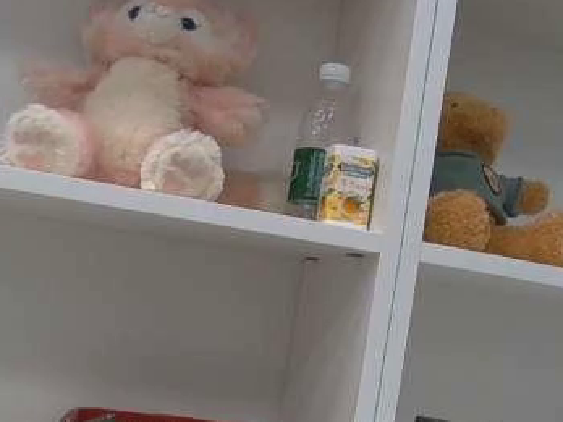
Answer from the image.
**Question:** Checking: how far is the surface at (49, 369) from my camera right now?
**Answer:** About 27.7 inches

**Question:** How far is the surface at (13, 31) from where the picture was taken?
**Answer:** About 28.8 inches

**Question:** Looking at this photo, what's the depth of the surface at (533, 327)?
**Answer:** About 34.1 inches

**Question:** So how much further back is the surface at (314, 37) than the surface at (340, 382), then?
**Answer:** About 8.9 inches

**Question:** Give me the range from the camera to the surface at (288, 147).
**Answer:** About 31.3 inches

**Question:** the depth at the surface at (520, 264)?
**Answer:** About 23.5 inches

